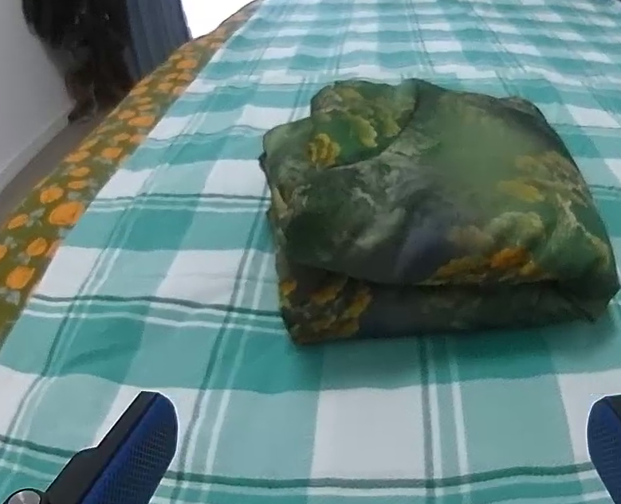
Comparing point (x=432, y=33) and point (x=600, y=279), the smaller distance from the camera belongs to point (x=600, y=279).
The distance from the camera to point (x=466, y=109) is 39.4 centimeters.
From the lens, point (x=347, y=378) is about 33.3 centimeters away.
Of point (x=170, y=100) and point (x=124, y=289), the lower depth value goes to point (x=124, y=289).
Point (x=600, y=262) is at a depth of 28.7 centimeters.
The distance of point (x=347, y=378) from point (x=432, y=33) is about 90.7 centimeters.
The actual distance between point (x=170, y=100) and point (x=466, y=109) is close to 59.8 centimeters.
